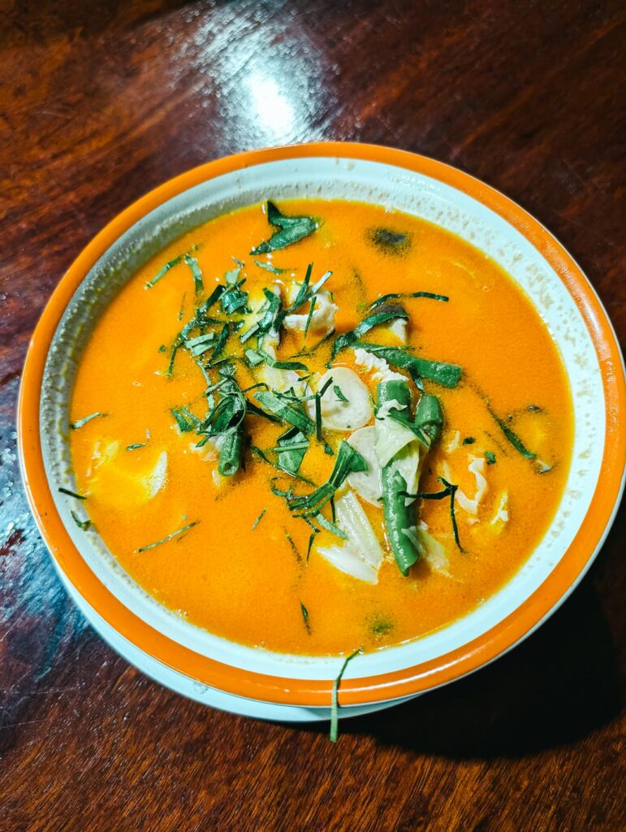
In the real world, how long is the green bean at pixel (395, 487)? Approx. 5.8 cm.
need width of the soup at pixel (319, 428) Approx. 16.0 cm.
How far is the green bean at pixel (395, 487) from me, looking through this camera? Approx. 24.8 cm.
